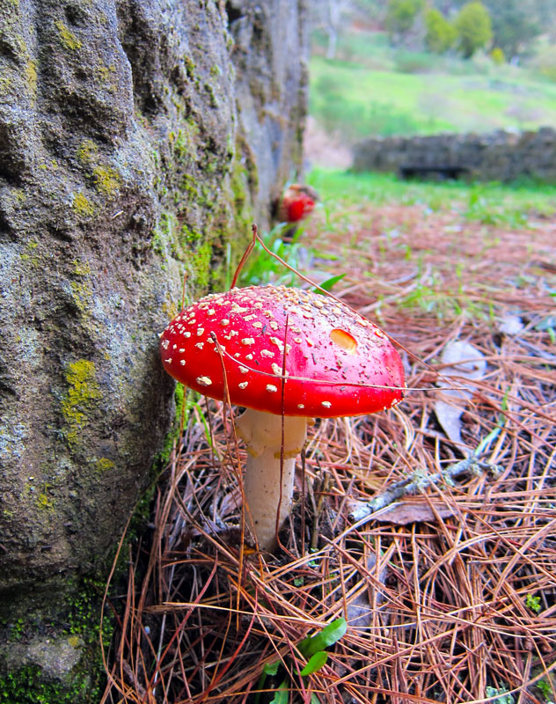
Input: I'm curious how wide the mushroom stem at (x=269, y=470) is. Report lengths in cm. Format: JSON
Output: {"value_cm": 2.4}
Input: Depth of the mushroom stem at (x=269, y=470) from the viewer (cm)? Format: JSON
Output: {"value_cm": 29.3}
